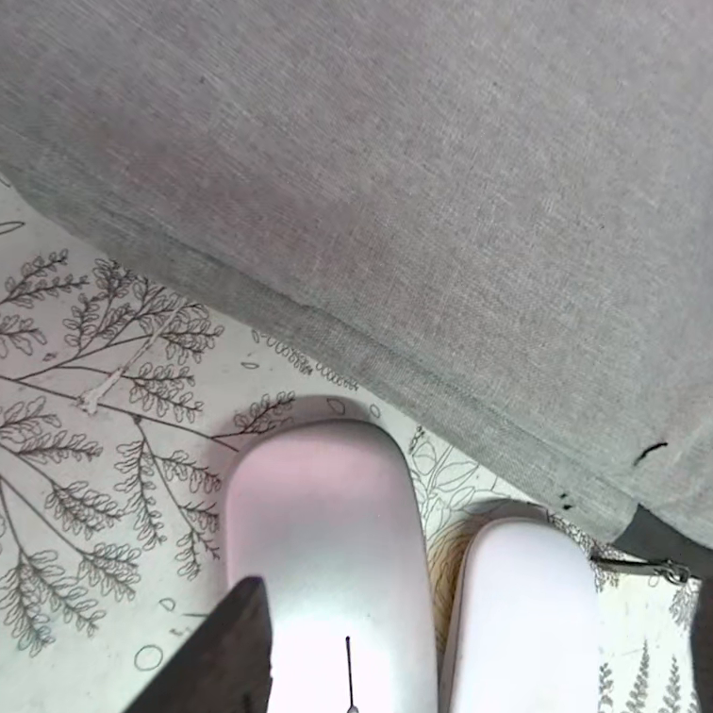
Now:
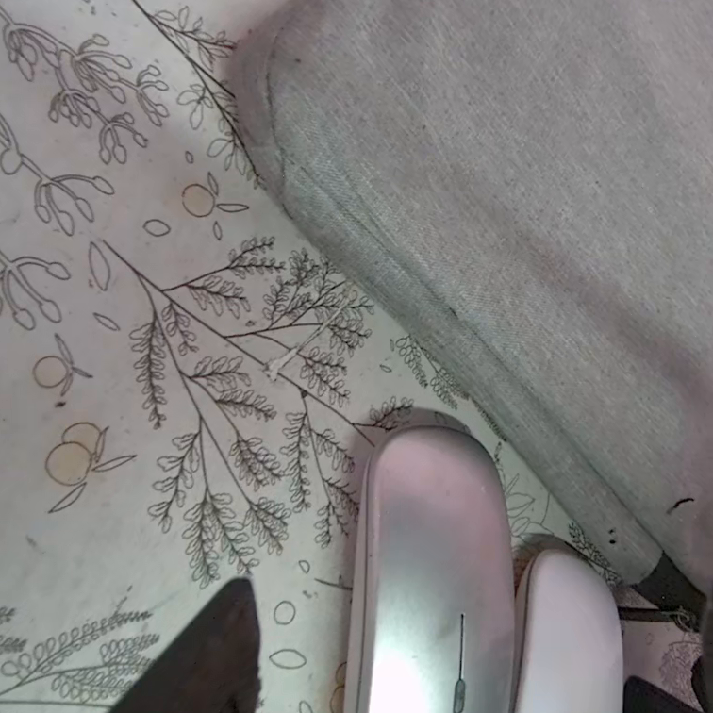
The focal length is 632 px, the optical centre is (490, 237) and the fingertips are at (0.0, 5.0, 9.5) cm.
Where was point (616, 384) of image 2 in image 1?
[546, 329]
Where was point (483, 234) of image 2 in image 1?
[318, 193]
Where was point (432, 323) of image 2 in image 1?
[266, 315]
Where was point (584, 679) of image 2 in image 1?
[544, 660]
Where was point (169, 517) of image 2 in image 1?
out of view
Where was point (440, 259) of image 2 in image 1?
[254, 240]
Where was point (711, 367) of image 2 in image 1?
[687, 278]
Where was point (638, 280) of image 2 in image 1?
[570, 194]
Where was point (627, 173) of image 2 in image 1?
[542, 60]
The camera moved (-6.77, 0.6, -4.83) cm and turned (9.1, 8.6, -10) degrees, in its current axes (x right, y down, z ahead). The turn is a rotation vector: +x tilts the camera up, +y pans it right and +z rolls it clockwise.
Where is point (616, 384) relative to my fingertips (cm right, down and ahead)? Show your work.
Same point in image 1: (546, 329)
Lens distortion: small
With the camera's turn undone = (546, 329) rotated by (-9.1, -8.6, 10) degrees = (425, 435)
Disparity in x = 425 - 616 = -191 px
Pixels from centre = 425 - 490 = -65 px
Depth = (focal length × move right - pixels from centre × move ahead) / disparity = (632 × (-6.77) - (-65) × (-4.83)) / (-191) = (-4278.64 - 313.95) / (-191) = -4592.59 / (-191) = 24.0 cm
Right of the camera ≈ 4.8 cm
Down from the camera ≈ 5.2 cm
Offset = (right, down, depth) - fingertips = (4.8, 5.2, 24.0) - (0.0, 5.0, 9.5) = (4.8, 0.2, 14.5) cm
Would the fingertips close on that exact spot? no
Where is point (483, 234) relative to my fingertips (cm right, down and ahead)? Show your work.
Same point in image 1: (318, 193)
Lens distortion: small
With the camera's turn undone = (318, 193) rotated by (-9.1, -8.6, 10) degrees = (214, 254)
Disparity in x = 214 - 483 = -269 px
Pixels from centre = 214 - 490 = -276 px
Depth = (focal length × move right - pixels from centre × move ahead) / disparity = (632 × (-6.77) - (-276) × (-4.83)) / (-269) = (-4278.64 - 1333.08) / (-269) = -5611.72 / (-269) = 20.9 cm
Right of the camera = (x - centre x) × depth / focal length = (483 - 490) × 20.9 / 632 = -0.2 cm
Down from the camera = (y - centre y) × depth / focal length = (234 - 237) × 20.9 / 632 = -0.1 cm
Offset = (right, down, depth) - fingertips = (-0.2, -0.1, 20.9) - (0.0, 5.0, 9.5) = (-0.2, -5.1, 11.4) cm
Would the fingertips close on that exact spot? no
